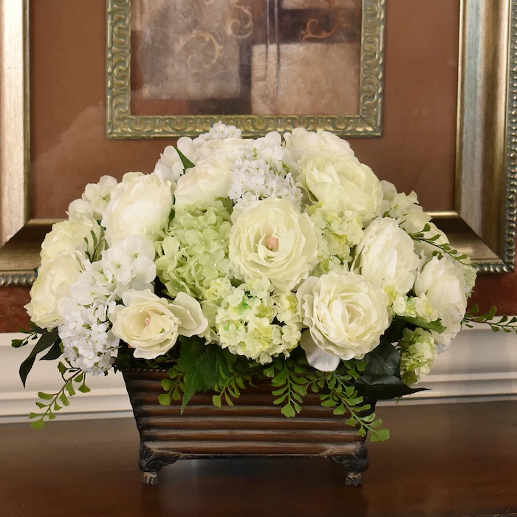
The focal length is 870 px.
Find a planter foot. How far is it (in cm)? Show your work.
Pixel: (354, 465)
Edge pixels: (351, 486), (362, 443)
Apparent span = √((362 - 351)² + (486 - 443)²) = 44 px
Actual span ≈ 5.3 cm
Distance = focal length × actual span / apparent span = 870 × 5.3 / 44 = 104.8 cm
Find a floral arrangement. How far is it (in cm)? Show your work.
Pixel: (249, 278)
Edge pixels: (38, 278), (474, 278)
Apparent span = 474 - 38 = 436 px
Actual span ≈ 47.9 cm
Distance = focal length × actual span / apparent span = 870 × 47.9 / 436 = 95.6 cm
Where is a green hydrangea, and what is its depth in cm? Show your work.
Pixel: (252, 319)
Edge pixels: (202, 301), (300, 336)
Apparent span = √((300 - 202)² + (336 - 301)²) = 104 px
Actual span ≈ 11.0 cm
Distance = focal length × actual span / apparent span = 870 × 11.0 / 104 = 92.0 cm
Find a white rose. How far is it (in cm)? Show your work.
Pixel: (340, 317)
Edge pixels: (321, 370), (357, 275)
Apparent span = √((357 - 321)² + (370 - 275)²) = 102 px
Actual span ≈ 10.6 cm
Distance = focal length × actual span / apparent span = 870 × 10.6 / 102 = 90.4 cm
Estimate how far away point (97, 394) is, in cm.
135.0
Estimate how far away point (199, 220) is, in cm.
94.9
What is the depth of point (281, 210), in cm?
91.8
